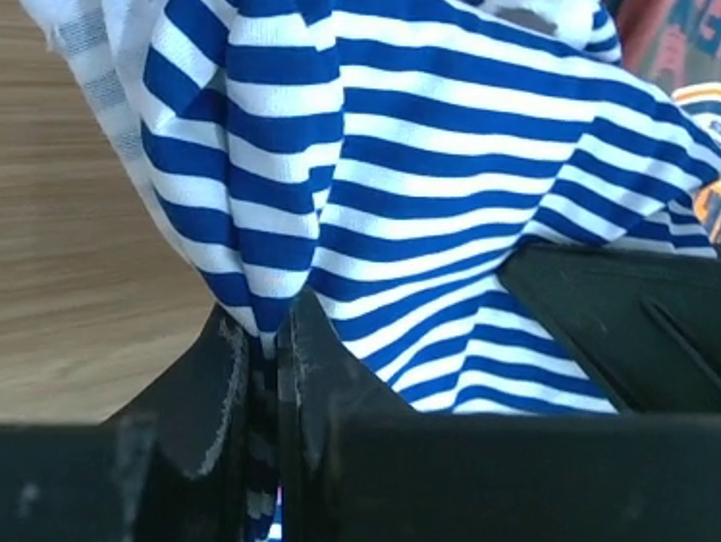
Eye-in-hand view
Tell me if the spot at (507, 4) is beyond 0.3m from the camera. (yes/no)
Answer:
No.
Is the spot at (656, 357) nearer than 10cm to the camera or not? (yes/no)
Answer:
No.
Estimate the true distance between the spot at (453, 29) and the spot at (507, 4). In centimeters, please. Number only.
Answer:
4.0
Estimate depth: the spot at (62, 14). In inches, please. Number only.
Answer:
4.4
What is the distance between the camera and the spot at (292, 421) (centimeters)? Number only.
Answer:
8.3
